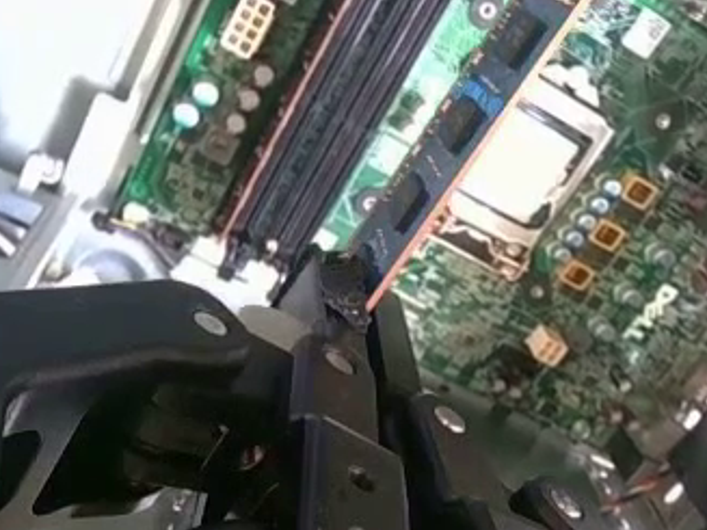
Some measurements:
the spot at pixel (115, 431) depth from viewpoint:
4.0 in
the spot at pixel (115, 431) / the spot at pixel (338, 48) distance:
8.1 in
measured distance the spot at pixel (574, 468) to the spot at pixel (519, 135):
6.0 in
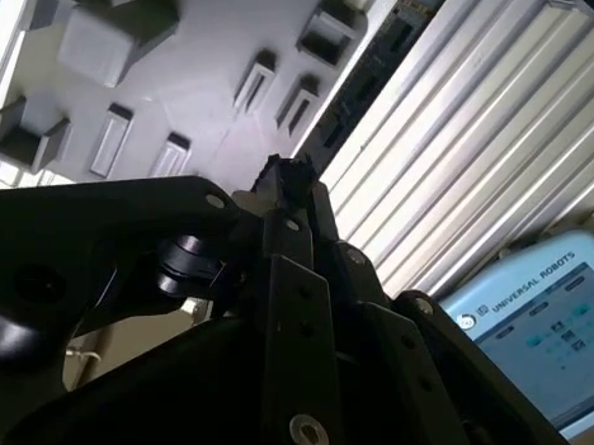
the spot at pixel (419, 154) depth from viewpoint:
15.7 in
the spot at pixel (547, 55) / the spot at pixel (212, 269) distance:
13.8 in
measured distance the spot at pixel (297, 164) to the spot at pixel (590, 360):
17.5 in
